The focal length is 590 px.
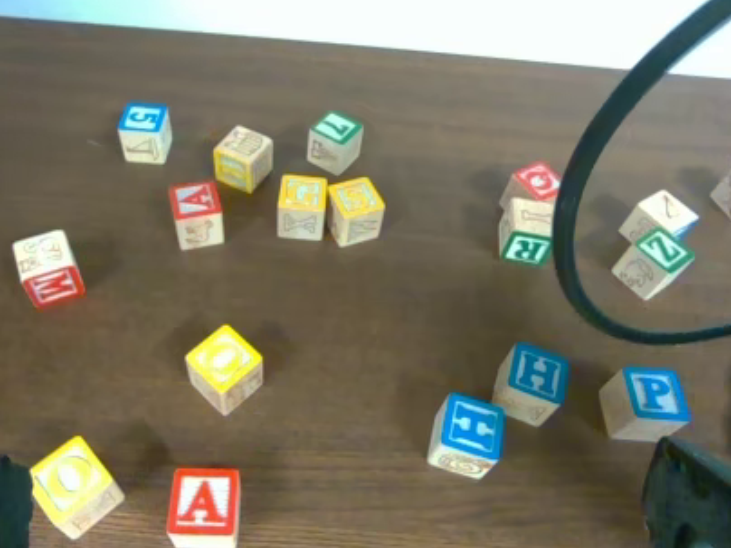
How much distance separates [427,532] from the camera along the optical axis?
0.985ft

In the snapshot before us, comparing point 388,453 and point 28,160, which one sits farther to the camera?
point 28,160

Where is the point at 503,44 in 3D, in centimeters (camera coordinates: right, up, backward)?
(12.8, 21.5, -56.1)

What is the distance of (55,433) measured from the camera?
302mm

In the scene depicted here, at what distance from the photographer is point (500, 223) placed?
0.427 m

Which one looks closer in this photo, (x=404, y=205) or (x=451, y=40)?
(x=404, y=205)

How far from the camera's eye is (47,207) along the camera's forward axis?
0.396 meters

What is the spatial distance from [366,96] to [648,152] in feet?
0.793

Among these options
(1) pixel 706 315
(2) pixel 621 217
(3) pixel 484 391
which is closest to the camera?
(3) pixel 484 391

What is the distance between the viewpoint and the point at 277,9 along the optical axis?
1.739ft

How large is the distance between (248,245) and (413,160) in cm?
15.5

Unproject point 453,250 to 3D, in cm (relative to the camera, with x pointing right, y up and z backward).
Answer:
(6.0, 1.6, -41.8)

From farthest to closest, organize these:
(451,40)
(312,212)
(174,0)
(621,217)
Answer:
1. (451,40)
2. (174,0)
3. (621,217)
4. (312,212)

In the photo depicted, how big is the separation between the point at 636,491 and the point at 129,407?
281 mm

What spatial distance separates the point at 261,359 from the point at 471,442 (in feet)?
0.382

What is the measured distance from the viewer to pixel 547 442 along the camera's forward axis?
0.339m

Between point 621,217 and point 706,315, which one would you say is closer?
point 706,315

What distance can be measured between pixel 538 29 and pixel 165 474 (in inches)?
19.27

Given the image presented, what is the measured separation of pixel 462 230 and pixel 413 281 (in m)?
0.062

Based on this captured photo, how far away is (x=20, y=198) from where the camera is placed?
39.8 centimetres

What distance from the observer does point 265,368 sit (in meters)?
0.343

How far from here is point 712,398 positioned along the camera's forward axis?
0.370 m

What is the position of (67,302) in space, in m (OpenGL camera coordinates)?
(-0.186, -0.018, -0.352)
